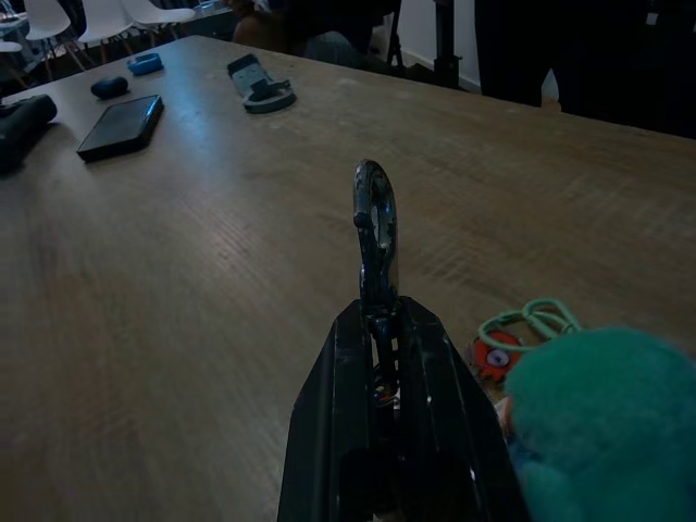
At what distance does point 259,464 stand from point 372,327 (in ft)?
0.397

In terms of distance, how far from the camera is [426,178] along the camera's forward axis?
341 mm

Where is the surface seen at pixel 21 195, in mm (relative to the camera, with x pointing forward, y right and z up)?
(451, -339, 65)

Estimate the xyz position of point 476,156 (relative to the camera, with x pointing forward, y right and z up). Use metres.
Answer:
(0.355, 0.104, 0.083)

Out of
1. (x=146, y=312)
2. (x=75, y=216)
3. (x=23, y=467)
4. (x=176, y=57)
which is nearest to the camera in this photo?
(x=23, y=467)

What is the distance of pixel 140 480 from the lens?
19.0cm

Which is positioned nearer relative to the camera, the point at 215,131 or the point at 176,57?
the point at 215,131

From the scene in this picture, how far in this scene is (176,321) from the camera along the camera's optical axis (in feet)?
0.865

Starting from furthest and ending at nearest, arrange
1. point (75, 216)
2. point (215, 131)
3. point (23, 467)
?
1. point (215, 131)
2. point (75, 216)
3. point (23, 467)

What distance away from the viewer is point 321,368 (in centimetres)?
8.1

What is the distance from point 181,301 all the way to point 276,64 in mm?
488

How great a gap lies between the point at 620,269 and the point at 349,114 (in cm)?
31.4

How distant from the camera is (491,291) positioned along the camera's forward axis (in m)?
0.241

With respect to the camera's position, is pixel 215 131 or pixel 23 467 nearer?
pixel 23 467

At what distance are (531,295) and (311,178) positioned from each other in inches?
8.19

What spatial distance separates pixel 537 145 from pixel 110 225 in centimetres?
36.0

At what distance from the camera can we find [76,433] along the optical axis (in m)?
0.214

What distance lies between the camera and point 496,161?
1.127ft

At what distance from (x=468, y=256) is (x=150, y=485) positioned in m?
0.203

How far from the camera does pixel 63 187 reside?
44.9 cm

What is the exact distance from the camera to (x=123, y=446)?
0.204 meters

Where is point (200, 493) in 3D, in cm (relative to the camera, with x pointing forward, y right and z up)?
(18.1, -6.2, -9.8)
